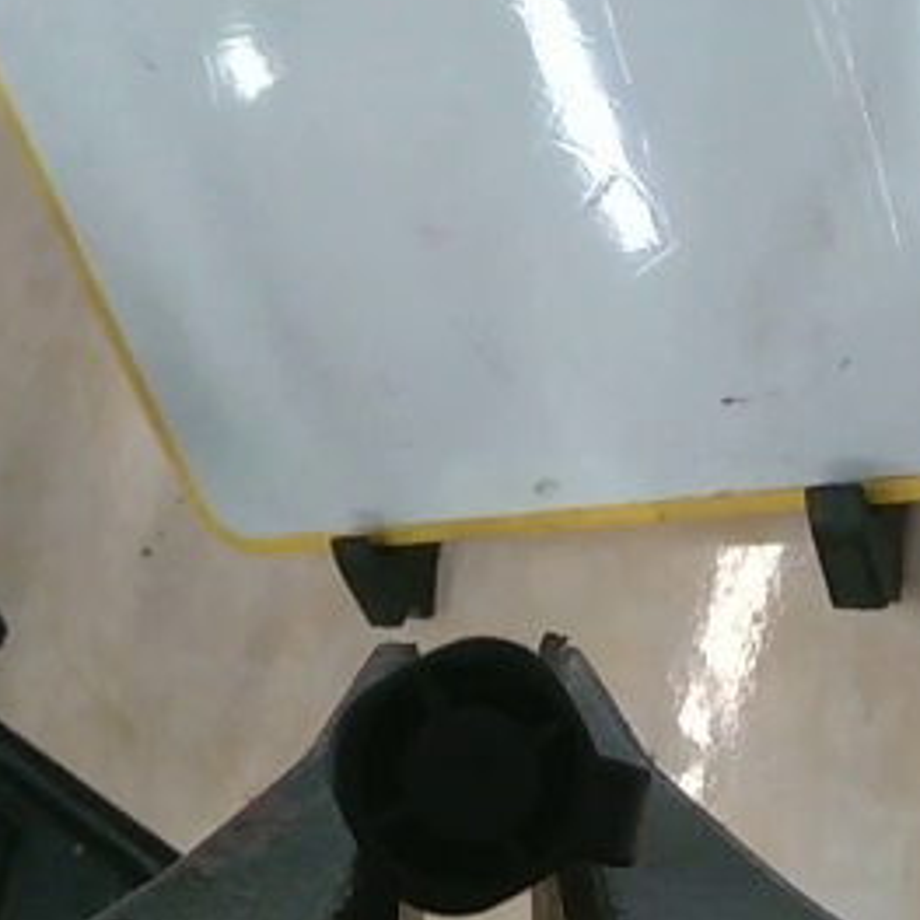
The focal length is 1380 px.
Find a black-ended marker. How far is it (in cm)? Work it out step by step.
Pixel: (463, 764)
Edge pixels: (344, 819), (589, 737)
Apparent span = √((589 − 344)² + (819 − 737)²) = 258 px
Real span ≈ 1.8 cm
Distance = focal length × real span ÷ apparent span = 1380 × 1.8 ÷ 258 = 9.6 cm
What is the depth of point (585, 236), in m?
0.312
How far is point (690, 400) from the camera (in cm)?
31.8
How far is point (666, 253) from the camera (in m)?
0.304
